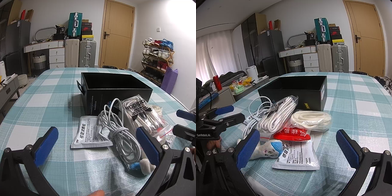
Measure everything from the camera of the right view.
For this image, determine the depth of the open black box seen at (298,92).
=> 21.3cm
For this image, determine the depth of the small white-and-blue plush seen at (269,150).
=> 13.3cm
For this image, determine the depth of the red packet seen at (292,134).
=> 15.0cm
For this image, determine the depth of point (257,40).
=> 248.8cm
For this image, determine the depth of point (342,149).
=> 8.1cm
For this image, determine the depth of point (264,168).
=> 12.4cm
